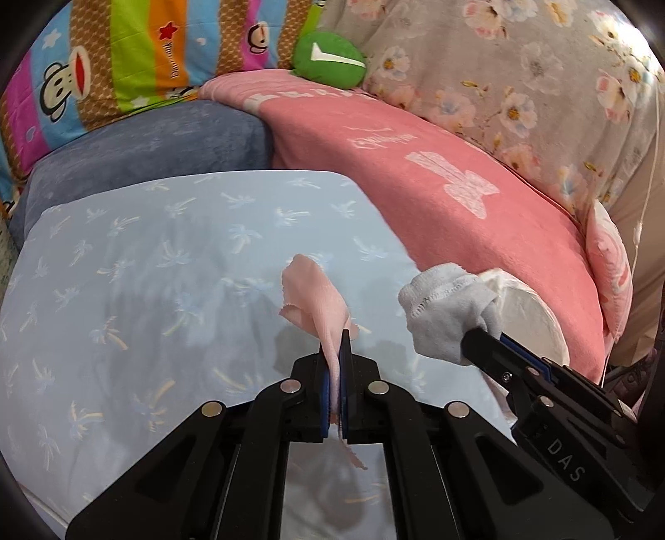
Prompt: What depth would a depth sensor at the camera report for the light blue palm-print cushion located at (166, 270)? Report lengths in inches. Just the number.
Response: 9.5

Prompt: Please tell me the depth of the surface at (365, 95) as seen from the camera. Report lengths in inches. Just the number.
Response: 38.8

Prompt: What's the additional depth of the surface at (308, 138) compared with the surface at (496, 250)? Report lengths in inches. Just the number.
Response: 5.8

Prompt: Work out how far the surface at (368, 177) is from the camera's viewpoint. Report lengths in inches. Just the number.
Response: 19.4

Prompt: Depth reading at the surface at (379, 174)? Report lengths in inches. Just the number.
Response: 18.8

